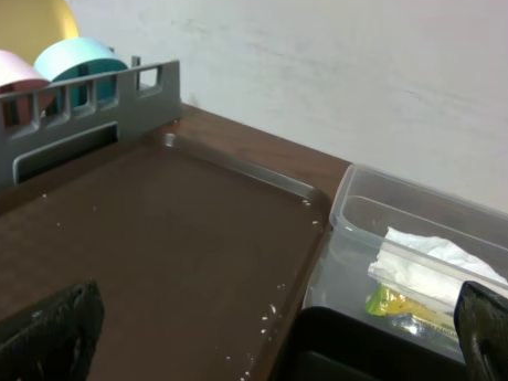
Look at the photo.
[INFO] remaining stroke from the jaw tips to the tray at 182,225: 9.9 in
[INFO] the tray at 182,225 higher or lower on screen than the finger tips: higher
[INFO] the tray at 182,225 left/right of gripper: left
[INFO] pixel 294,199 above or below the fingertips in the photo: above
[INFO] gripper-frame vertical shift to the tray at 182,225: 5.1 in down
